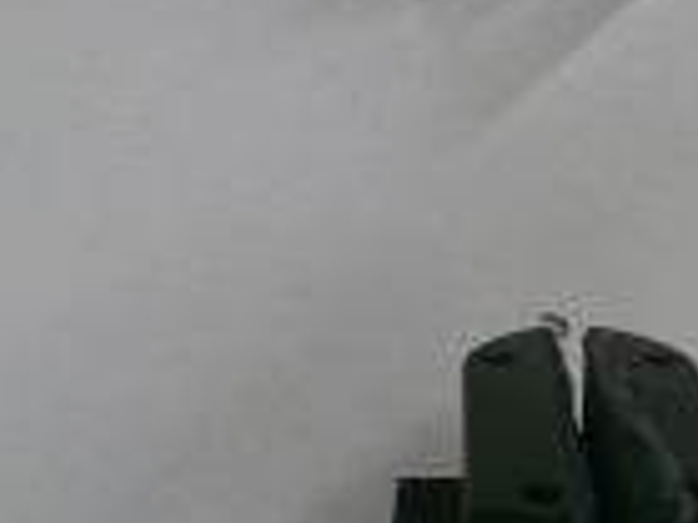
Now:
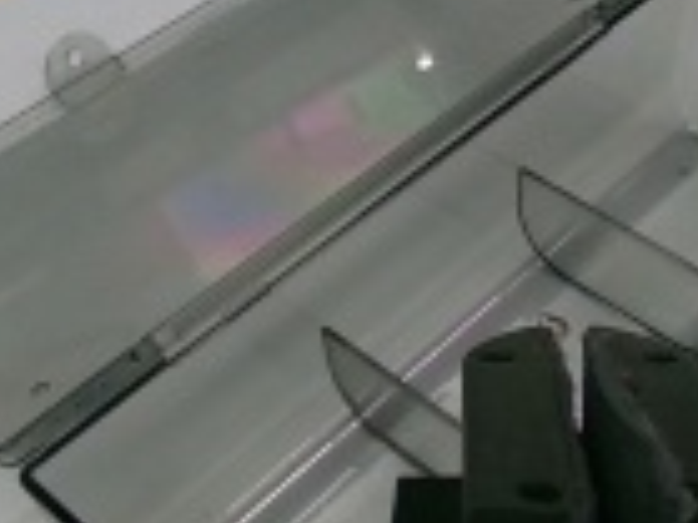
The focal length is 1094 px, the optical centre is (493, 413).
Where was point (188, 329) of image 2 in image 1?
out of view
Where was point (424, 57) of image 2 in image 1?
out of view
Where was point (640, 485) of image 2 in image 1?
on the gripper
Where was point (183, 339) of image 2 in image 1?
out of view
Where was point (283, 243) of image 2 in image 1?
out of view
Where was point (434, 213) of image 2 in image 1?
out of view
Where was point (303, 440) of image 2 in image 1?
out of view
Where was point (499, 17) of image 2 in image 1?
out of view
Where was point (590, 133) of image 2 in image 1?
out of view
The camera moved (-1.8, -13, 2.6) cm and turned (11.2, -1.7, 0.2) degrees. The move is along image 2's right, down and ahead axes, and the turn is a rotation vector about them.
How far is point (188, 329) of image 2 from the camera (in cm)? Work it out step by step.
In image 1: out of view, so can't triangulate
Depth by eye ≈ 18.6 cm
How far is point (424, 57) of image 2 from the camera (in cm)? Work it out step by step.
In image 1: out of view, so can't triangulate
Depth by eye ≈ 29.4 cm
